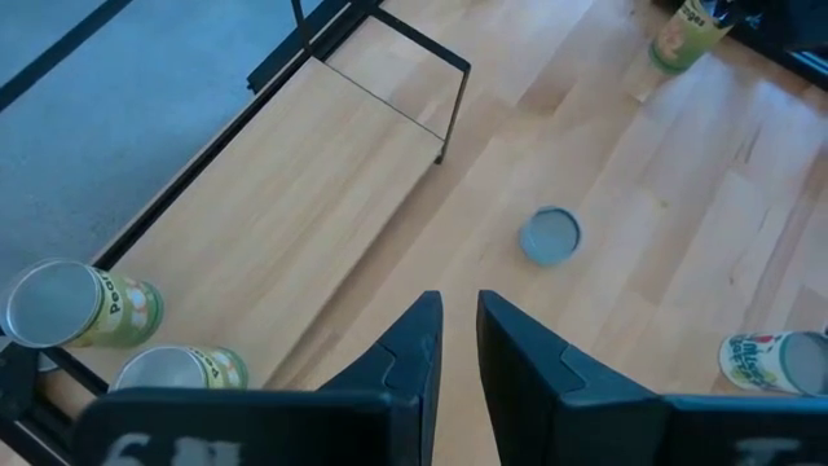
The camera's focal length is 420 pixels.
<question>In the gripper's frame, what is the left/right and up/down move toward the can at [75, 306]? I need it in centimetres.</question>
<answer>left by 27.4 cm and down by 10.3 cm</answer>
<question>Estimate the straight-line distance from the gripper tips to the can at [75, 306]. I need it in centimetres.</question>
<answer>34.6 cm</answer>
